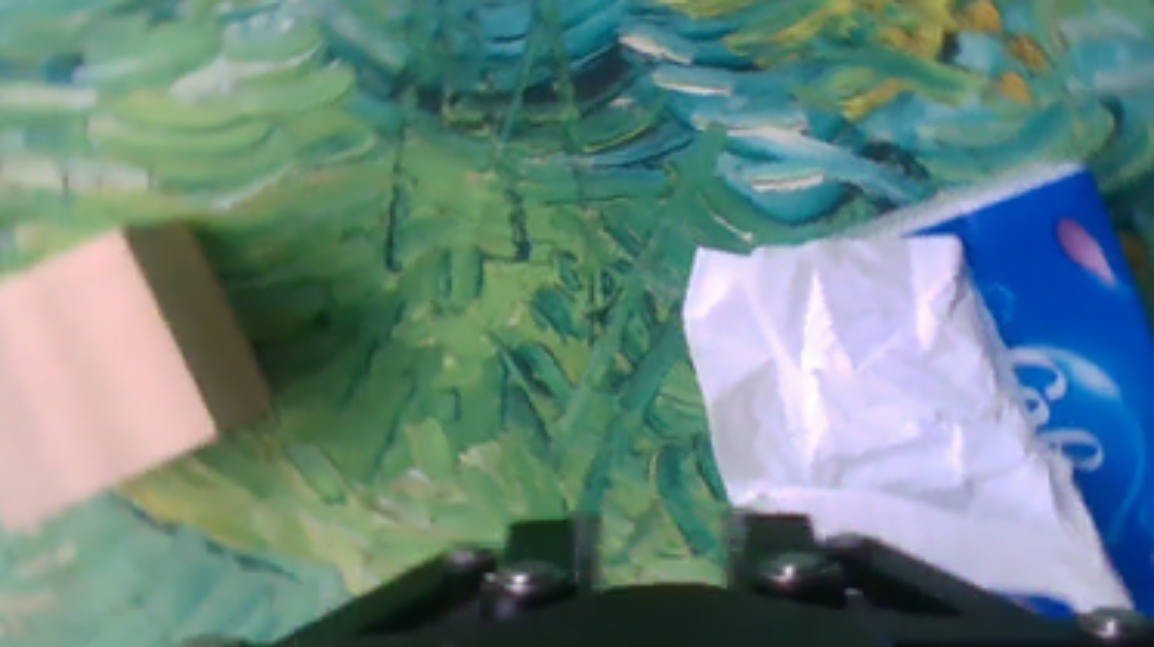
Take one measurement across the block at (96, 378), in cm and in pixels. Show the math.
Real size ~ 5.8 cm
Opposite edges: (42, 264), (142, 473)
Apparent size = sqrt((142 - 42)**2 + (473 - 264)**2) = 232 px
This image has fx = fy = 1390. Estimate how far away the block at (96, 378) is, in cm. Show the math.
Distance = focal length * real size / apparent size = 1390 * 5.8 / 232 = 34.8 cm
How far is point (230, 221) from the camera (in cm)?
40.9
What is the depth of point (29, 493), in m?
0.35
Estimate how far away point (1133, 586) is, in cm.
37.5
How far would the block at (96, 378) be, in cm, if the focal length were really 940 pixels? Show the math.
Distance = focal length * real size / apparent size = 940 * 5.8 / 232 = 23.5 cm
